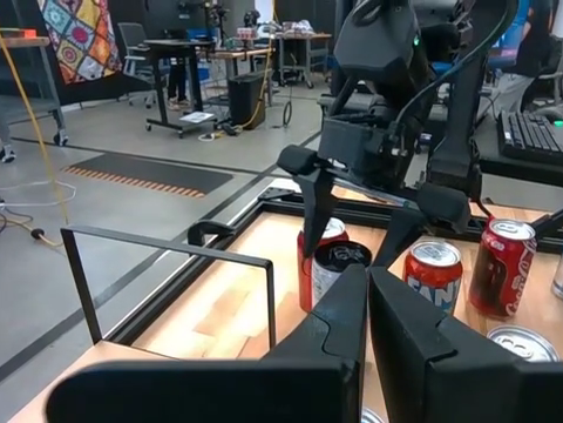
Prompt: Seen in this image, does the gripper lie left or right of the red cola can located at column 508, row 239?
Response: Left

Prompt: Along the gripper's pointing axis, does a displacement of 22 centimetres bring the fingertips beyond the plane level with the red cola can located at column 508, row 239? Write 1 for yes and 0 for no.
Response: 0

Prompt: Is the red Coke can located at column 432, row 274 located at a straight-line distance of at most 10 centimetres from the gripper's fingertips? Write 1 for yes and 0 for no.
Response: 0

